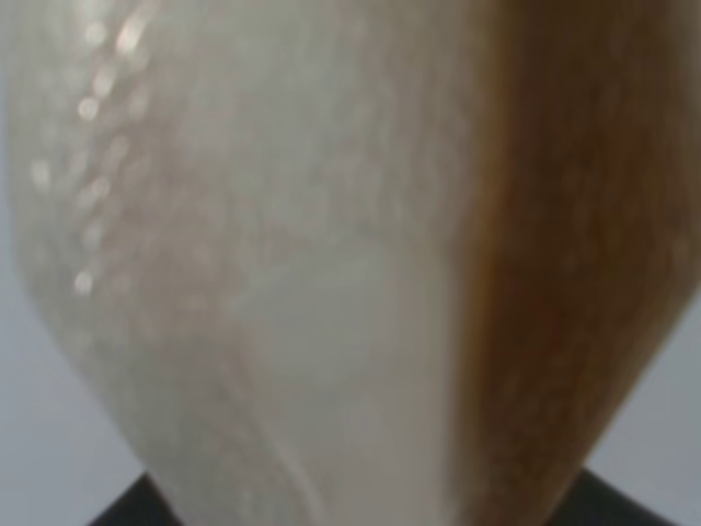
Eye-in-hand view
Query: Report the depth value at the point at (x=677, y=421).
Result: about 0.227 m
